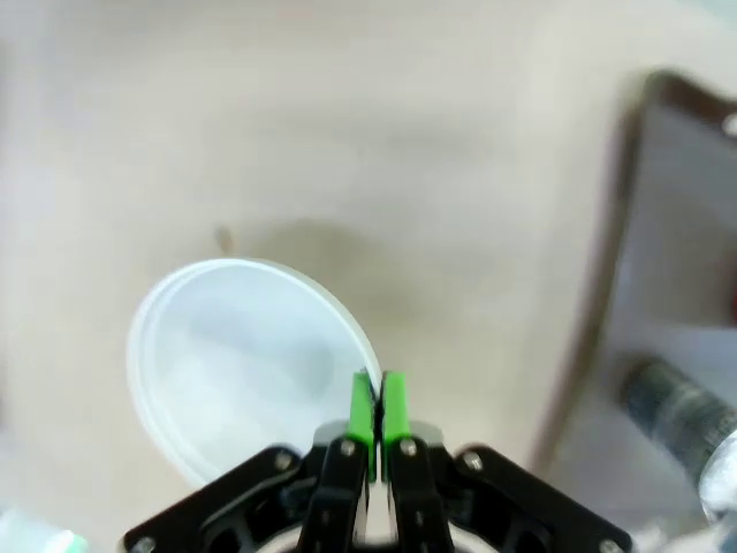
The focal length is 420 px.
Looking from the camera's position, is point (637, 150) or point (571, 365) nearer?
point (637, 150)

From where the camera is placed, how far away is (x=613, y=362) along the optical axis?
0.841 feet

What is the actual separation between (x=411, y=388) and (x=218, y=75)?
0.762ft

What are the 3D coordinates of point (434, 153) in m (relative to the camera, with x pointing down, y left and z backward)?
(-0.076, -0.035, -0.230)

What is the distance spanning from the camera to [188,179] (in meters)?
0.23

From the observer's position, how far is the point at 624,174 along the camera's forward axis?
0.23m

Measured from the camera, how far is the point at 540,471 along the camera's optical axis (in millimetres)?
279

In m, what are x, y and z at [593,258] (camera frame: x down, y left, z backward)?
(-0.017, -0.140, -0.242)

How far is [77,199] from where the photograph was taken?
9.35 inches

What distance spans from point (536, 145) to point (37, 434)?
47.6 centimetres

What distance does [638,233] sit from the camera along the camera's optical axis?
23.5 cm

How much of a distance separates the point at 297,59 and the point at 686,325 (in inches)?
12.71

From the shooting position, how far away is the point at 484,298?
0.820ft

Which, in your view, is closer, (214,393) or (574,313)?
(214,393)

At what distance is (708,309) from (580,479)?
0.17m

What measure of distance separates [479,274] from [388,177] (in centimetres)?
7.9

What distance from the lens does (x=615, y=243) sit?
0.786 ft

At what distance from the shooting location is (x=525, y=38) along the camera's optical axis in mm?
211

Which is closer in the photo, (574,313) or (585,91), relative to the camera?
(585,91)

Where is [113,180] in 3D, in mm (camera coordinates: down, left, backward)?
(-70, 173, -235)

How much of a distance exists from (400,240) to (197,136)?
0.14 metres
